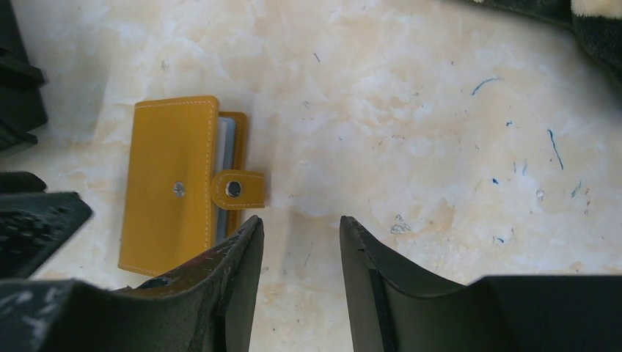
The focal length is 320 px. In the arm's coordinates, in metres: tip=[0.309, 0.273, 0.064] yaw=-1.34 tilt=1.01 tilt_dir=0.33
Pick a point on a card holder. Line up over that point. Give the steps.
Card holder: pixel (175, 194)
Spot straight below the gripper: (315, 221)
Offset right in the image: about -0.074 m
Offset up in the image: about 0.014 m
Image right, in the arm's axes = (cos(yaw), sin(yaw)) = (cos(-1.34), sin(-1.34)) = (0.229, -0.973)
Image up, in the arm's axes = (-sin(yaw), cos(yaw)) = (0.973, 0.229)
Move = offset right * image right + offset up * image up = -0.074 * (0.229, -0.973) + 0.014 * (0.973, 0.229) = (-0.003, 0.075) m
Goal = tip + move = (0.309, 0.273) + (-0.003, 0.075) = (0.306, 0.348) m
Distance to move = sqrt((-0.003)^2 + 0.075^2) = 0.075 m
Lined up already (within 0.02 m)? 0.075 >= 0.02, so no
